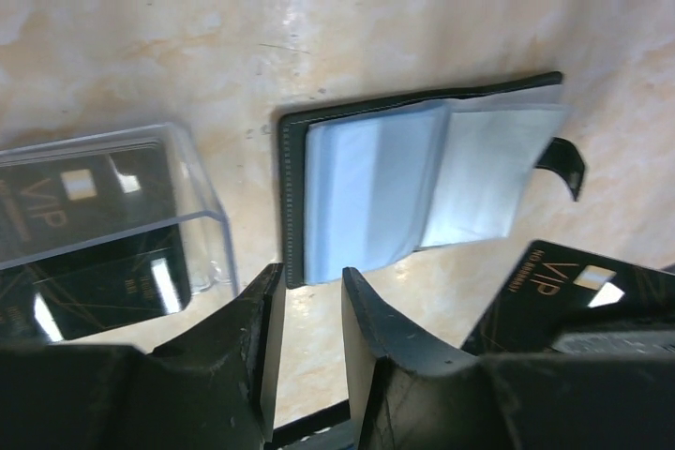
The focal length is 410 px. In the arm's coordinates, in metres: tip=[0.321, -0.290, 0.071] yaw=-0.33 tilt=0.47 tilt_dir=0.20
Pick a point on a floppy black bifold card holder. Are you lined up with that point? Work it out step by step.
Floppy black bifold card holder: at (562, 159)
Going straight down, the gripper lands at: (263, 202)
Error right in the picture ≈ 0.169 m
Error up in the picture ≈ -0.001 m
Picture right, in the arm's axes = (cos(yaw), sin(yaw)) = (cos(-0.33), sin(-0.33)) = (0.946, -0.324)
Picture up, in the arm's axes = (-sin(yaw), cos(yaw)) = (0.324, 0.946)
Move = error right * picture right + error up * picture up = 0.169 * (0.946, -0.324) + (-0.001) * (0.324, 0.946) = (0.160, -0.056) m
Goal = tip + move = (0.321, -0.290) + (0.160, -0.056) = (0.481, -0.346) m
Length of the move = sqrt(0.160^2 + (-0.056)^2) = 0.170 m
Lined up (within 0.02 m)? 0.170 >= 0.02, so no
